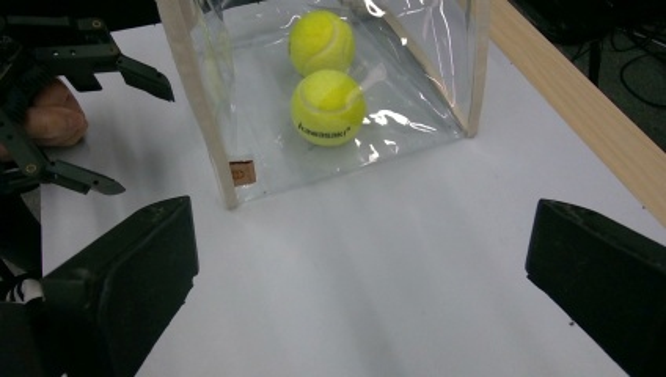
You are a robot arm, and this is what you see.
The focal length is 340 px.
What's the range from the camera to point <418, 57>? 39.2 cm
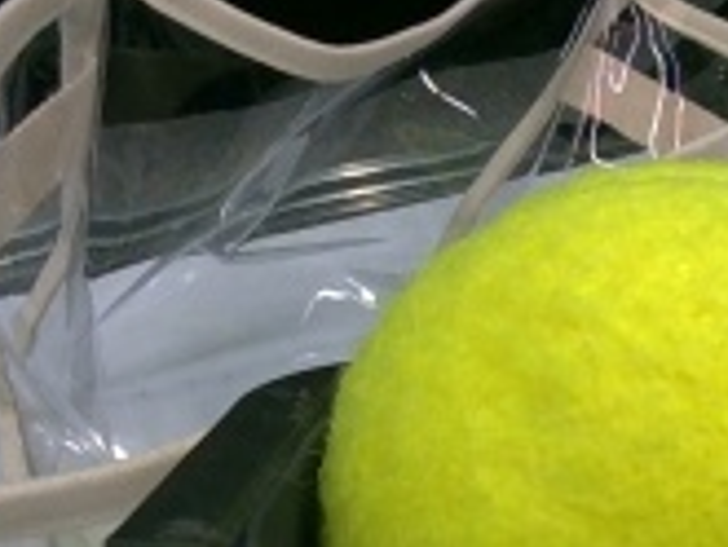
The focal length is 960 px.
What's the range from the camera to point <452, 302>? 7.9 cm
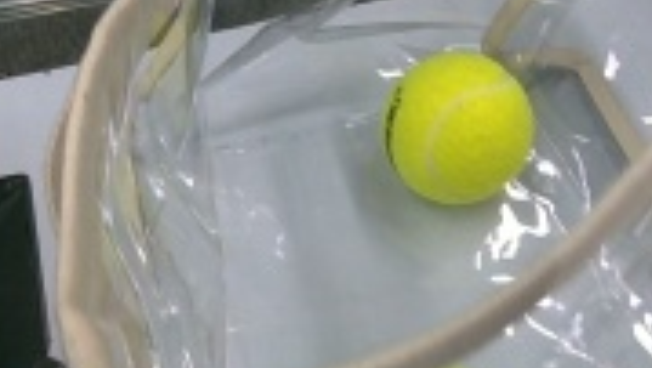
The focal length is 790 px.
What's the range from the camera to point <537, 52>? 40.1 cm
